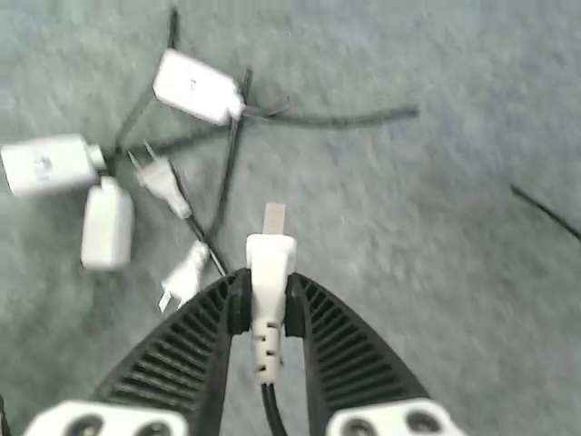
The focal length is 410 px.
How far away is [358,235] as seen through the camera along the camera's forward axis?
29.1 centimetres

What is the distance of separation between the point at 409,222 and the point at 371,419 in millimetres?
232

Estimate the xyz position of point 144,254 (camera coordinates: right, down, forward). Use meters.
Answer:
(-0.106, 0.025, 0.283)

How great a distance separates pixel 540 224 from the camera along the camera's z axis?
0.299 metres

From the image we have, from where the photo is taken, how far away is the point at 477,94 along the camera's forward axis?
29.8cm

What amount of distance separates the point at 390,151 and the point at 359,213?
0.050 metres

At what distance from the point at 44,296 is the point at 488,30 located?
1.195ft

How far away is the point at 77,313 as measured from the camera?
0.280 metres

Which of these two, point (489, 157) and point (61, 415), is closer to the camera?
point (61, 415)

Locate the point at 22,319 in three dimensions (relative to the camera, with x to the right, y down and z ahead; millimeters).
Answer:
(-188, 68, 278)

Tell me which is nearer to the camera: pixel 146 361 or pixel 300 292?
pixel 146 361

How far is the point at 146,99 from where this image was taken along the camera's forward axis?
285mm

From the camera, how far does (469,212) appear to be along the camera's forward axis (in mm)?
297

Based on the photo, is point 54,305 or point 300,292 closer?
point 300,292

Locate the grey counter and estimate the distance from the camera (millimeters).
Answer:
[436,209], 295 millimeters

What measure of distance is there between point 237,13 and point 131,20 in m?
0.074

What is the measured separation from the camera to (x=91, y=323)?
11.05 inches

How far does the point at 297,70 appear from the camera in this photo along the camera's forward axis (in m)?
0.291
